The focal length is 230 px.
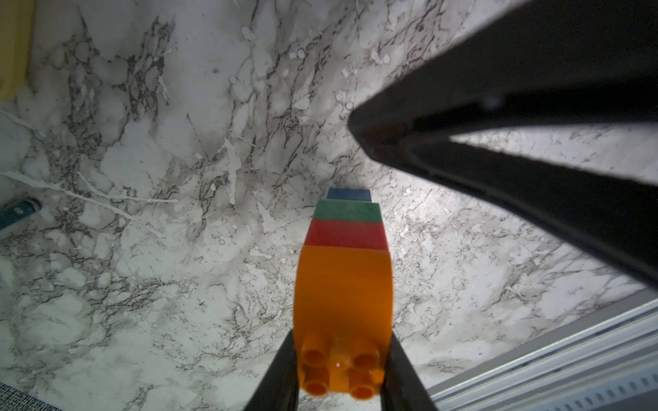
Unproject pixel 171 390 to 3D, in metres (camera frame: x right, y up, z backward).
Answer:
(-0.205, -0.210, -0.285)

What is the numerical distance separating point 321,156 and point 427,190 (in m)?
0.07

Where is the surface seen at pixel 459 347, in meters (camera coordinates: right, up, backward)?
(0.118, -0.124, -0.221)

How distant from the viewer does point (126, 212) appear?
6.64 inches

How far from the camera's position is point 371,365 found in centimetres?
7.4

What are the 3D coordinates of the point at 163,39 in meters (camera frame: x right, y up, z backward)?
(-0.090, 0.083, -0.119)

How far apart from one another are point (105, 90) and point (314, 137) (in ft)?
0.40

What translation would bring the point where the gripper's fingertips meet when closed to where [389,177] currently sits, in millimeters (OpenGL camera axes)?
(34, 70, -53)

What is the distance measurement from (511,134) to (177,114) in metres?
0.20

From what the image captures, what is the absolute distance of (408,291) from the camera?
0.19 metres

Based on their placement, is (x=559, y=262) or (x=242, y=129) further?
(x=559, y=262)

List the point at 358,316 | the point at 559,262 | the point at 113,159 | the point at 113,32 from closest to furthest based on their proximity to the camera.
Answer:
the point at 358,316 → the point at 113,32 → the point at 113,159 → the point at 559,262

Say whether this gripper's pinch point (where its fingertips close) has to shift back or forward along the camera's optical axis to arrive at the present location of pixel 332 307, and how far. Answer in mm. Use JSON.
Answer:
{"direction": "back", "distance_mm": 20}

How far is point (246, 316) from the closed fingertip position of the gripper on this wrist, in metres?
0.15

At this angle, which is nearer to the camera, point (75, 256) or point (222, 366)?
point (75, 256)

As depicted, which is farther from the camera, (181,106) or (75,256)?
(75,256)

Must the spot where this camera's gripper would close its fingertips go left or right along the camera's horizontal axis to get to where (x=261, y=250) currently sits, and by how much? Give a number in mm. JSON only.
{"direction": "left", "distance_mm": 59}

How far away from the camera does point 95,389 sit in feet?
0.95

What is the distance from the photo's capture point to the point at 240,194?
0.16 meters

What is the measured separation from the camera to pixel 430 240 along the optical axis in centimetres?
16.8

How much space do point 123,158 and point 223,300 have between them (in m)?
0.13

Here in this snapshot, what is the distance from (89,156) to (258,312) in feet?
0.54

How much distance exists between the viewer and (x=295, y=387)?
0.264 ft

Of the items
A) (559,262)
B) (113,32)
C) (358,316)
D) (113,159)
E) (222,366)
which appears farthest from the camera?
(222,366)

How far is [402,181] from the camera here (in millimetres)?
149

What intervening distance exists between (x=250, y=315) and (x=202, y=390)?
0.516ft

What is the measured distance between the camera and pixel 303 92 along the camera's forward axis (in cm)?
12.8
